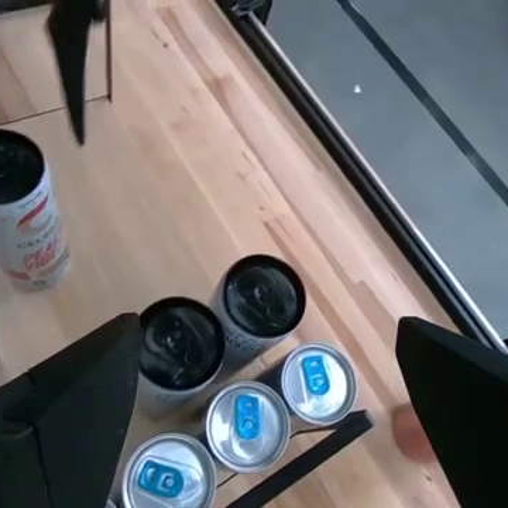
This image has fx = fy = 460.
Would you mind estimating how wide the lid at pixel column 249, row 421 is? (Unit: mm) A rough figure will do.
51

